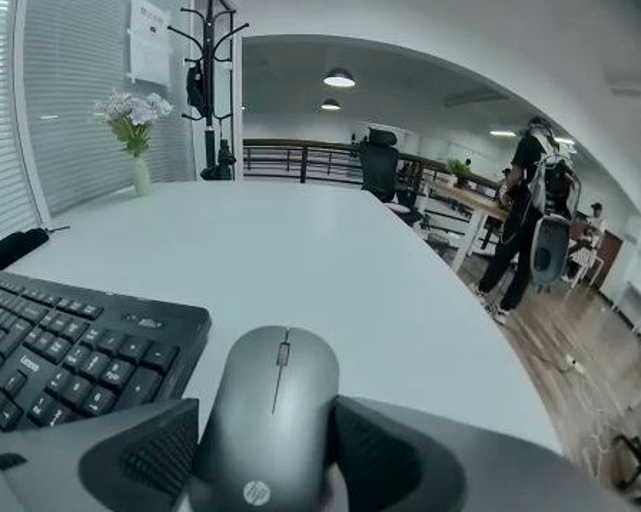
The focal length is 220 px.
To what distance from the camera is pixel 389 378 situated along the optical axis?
0.439ft

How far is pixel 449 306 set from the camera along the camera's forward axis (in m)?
0.23

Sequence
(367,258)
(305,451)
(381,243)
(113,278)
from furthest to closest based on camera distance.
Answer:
(381,243) > (367,258) > (113,278) > (305,451)

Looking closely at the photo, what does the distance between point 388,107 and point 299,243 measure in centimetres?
577.2

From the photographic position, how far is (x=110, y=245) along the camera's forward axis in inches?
9.44

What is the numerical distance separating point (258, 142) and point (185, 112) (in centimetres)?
127.2

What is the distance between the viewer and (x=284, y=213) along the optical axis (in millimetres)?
439

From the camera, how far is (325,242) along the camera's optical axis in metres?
0.33

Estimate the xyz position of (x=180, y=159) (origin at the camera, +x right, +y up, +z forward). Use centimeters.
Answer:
(-82.0, 64.0, 113.1)

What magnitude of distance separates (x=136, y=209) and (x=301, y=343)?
567mm

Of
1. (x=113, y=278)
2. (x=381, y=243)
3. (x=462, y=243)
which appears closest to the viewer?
(x=113, y=278)

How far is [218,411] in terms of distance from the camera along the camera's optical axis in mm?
68

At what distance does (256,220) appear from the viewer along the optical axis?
1.249 feet

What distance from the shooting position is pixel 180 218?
36.4cm

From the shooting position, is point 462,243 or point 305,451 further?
point 462,243

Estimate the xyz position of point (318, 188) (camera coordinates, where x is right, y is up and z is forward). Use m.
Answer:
(-0.003, 0.237, 0.763)

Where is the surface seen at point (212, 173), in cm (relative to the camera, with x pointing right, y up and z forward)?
(-53.1, 44.5, 100.8)

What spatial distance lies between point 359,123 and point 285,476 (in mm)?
5973

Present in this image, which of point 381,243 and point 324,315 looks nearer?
point 324,315

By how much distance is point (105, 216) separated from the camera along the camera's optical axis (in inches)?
14.40

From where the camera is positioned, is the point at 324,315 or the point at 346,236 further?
the point at 346,236

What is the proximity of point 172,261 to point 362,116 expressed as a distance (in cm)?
581.0

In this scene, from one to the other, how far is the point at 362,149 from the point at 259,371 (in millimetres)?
2278
